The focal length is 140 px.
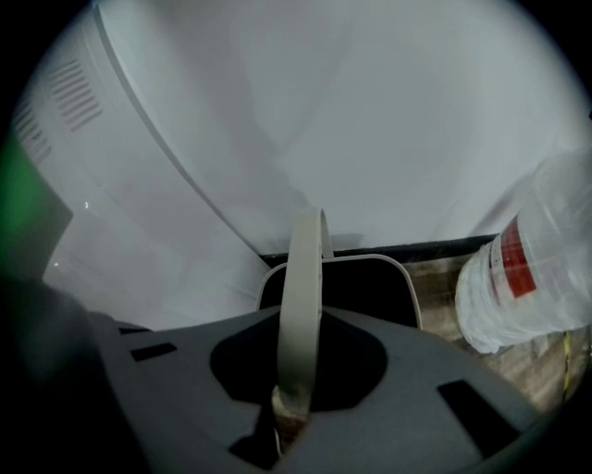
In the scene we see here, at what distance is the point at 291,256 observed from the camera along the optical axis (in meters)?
0.10

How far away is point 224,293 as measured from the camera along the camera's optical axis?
0.27 meters

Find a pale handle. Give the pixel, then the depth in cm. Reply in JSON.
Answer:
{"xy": [303, 278], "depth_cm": 8.9}

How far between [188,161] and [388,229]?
393mm

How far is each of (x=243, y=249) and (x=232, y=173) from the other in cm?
20.0

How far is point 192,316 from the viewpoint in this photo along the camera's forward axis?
18.7cm

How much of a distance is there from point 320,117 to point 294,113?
0.097ft

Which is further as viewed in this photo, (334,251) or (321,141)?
(334,251)

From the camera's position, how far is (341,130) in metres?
0.14

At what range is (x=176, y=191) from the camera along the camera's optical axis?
0.18 m

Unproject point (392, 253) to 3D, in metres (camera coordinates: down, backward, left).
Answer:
(0.044, -0.319, -0.243)

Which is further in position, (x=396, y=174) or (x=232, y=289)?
(x=232, y=289)

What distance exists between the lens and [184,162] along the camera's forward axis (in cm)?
17.6

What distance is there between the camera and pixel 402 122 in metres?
0.11

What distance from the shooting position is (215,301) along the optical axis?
24.2 cm

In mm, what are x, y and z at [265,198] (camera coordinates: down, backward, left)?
(-66, -235, 57)

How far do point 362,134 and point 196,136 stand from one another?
222mm

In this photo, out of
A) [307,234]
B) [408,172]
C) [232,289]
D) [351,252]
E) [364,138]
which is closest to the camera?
[307,234]
